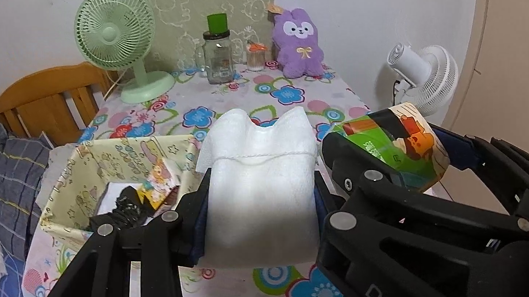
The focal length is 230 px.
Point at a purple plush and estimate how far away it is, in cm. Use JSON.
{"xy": [294, 35], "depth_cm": 60.1}
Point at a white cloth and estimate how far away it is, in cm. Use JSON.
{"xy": [262, 221], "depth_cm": 8.4}
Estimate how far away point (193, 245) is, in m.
0.066
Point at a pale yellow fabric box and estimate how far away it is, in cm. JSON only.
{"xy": [96, 163], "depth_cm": 28.0}
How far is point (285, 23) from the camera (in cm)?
61.5
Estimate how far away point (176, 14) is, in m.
0.607
